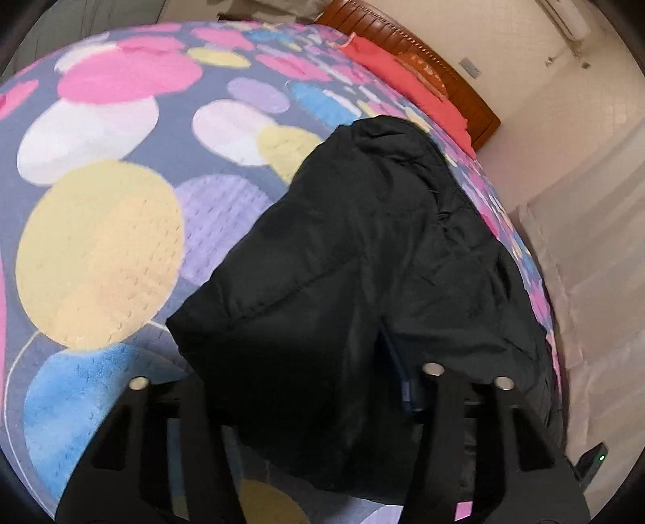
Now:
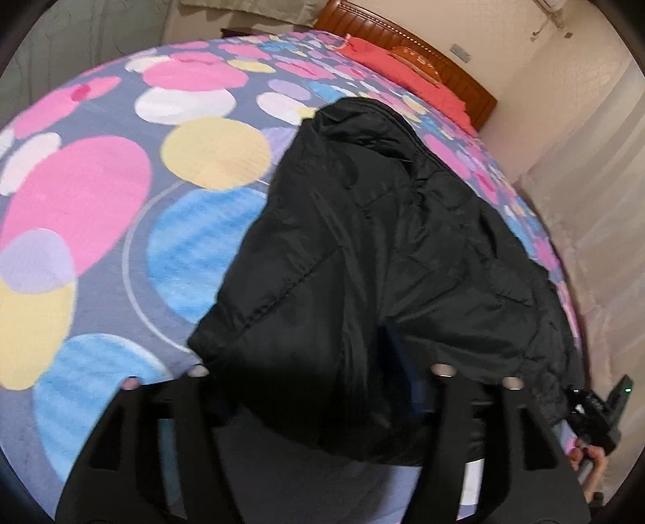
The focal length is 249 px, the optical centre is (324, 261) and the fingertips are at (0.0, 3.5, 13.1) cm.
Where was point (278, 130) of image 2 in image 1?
[211, 183]
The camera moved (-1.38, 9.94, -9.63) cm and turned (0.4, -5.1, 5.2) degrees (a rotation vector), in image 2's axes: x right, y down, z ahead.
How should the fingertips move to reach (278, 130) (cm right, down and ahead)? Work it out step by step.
Match in image 1: (211, 183)
Lens distortion: too large to triangulate
Depth by eye ≈ 23.8 cm
Right of the camera ≈ -4.9 cm
Down from the camera ≈ -14.1 cm
Offset = (right, down, depth) − fingertips = (-4.9, -14.1, 23.8) − (0.0, 3.5, 13.1) = (-4.9, -17.6, 10.7) cm
Between the fingers? no
